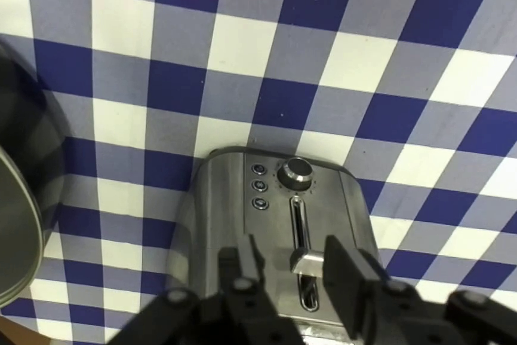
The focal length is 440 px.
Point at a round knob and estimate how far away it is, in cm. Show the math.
Location: (296, 171)
Opposite edges: (278, 169), (312, 177)
Apparent size = sqrt((312 - 278)^2 + (177 - 169)^2) = 35 px
Real size: about 2.6 cm
Distance from the camera = focal length * real size / apparent size = 440 * 2.6 / 35 = 32.7 cm
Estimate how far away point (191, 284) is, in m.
0.296
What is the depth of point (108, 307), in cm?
54.5
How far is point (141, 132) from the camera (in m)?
0.377
